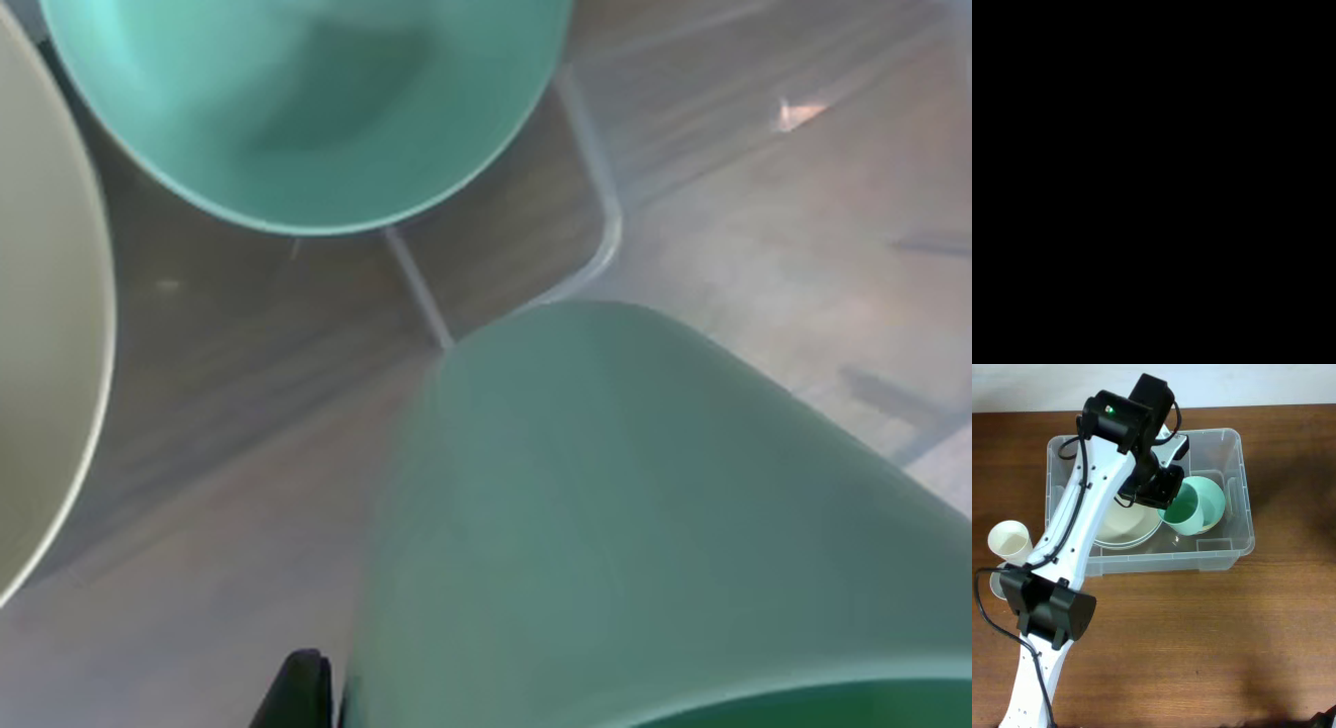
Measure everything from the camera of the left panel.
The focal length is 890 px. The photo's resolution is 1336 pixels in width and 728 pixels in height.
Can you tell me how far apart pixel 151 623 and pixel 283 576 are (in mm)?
46

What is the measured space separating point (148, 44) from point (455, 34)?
7.8cm

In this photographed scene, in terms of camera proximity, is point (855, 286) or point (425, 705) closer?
point (425, 705)

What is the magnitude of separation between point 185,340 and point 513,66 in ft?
0.409

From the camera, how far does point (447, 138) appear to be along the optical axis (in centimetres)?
21.7

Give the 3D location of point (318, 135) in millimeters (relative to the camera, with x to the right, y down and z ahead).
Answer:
(-44, -60, 232)

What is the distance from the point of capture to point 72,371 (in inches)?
7.24

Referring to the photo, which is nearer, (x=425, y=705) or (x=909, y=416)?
(x=425, y=705)

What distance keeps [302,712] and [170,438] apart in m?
0.209

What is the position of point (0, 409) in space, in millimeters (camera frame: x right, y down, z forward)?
(-114, 11, 195)

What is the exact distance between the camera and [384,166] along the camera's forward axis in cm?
22.0

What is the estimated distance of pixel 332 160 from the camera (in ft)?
0.743

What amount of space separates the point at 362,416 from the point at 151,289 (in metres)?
0.080

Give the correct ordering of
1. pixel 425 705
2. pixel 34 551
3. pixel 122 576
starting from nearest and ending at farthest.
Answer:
1. pixel 425 705
2. pixel 34 551
3. pixel 122 576

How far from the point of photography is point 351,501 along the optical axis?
299mm

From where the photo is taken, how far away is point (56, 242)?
0.183 meters

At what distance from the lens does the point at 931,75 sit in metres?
0.350

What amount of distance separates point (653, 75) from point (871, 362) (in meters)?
0.155

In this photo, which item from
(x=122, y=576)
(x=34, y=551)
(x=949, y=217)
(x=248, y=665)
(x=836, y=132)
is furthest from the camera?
(x=949, y=217)

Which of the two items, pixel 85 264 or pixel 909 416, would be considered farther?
pixel 909 416

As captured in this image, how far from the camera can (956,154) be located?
36.5 centimetres

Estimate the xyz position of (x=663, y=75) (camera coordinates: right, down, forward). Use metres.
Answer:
(0.057, -0.095, 0.304)

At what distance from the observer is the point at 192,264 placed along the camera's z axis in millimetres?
255
